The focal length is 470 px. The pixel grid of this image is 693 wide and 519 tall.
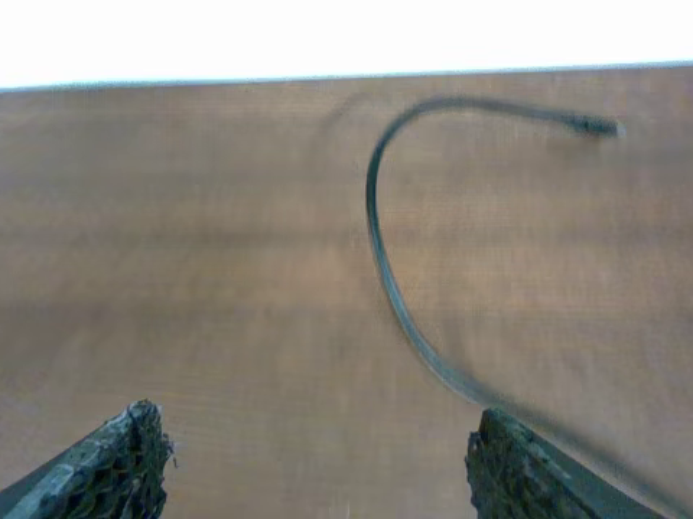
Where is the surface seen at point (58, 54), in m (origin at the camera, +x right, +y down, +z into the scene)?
(-0.183, -0.130, 0.285)

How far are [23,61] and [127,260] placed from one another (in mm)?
157

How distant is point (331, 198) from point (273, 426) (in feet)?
0.41

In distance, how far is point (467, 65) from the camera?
0.940 feet

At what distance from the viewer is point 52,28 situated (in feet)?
0.87

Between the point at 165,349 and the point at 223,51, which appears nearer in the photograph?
the point at 165,349

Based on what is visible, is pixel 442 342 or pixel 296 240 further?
pixel 296 240

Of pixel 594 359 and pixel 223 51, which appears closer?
pixel 594 359

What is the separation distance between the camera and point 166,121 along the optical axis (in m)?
0.29

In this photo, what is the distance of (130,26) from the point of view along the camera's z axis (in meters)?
0.27

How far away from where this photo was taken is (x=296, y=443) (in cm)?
22.7

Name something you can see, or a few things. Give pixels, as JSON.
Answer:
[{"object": "cable", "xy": [374, 229]}]

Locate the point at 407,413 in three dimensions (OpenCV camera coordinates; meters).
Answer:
(0.029, 0.074, 0.228)

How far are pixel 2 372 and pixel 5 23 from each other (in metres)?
0.20

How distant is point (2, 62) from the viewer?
0.29m

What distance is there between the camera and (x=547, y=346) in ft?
0.76

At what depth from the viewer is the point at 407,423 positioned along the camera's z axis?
22.6 cm
